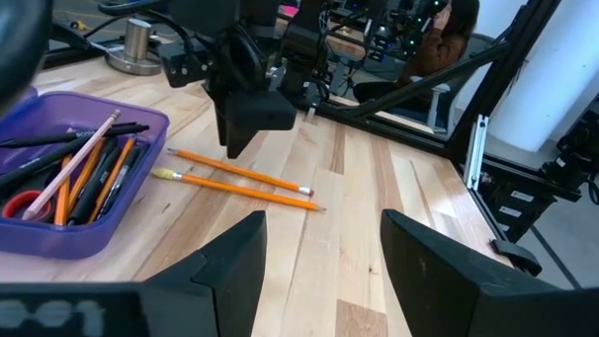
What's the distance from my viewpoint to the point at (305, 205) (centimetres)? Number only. 38.7
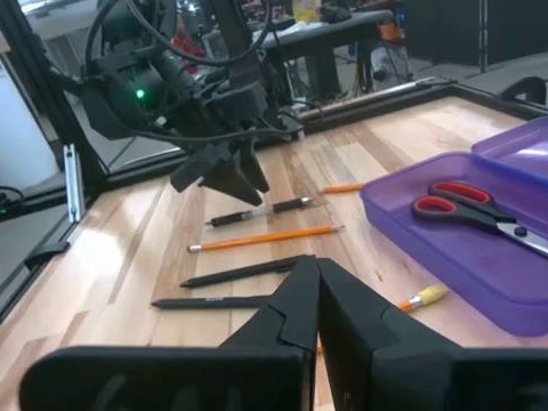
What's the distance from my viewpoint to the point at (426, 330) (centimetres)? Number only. 6.3
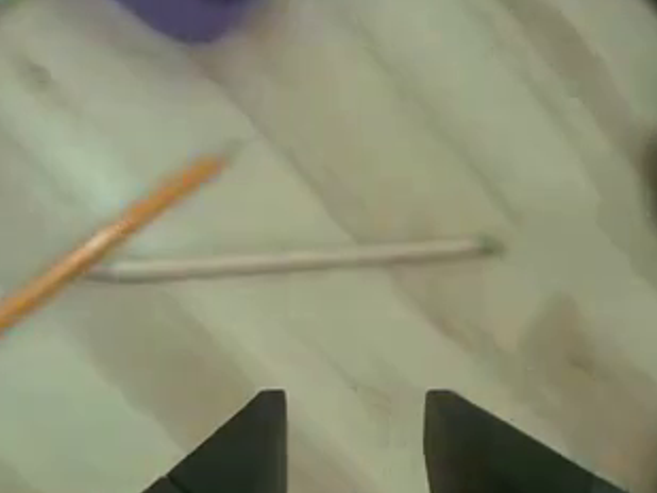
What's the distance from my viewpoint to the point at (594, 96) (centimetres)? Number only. 36.8
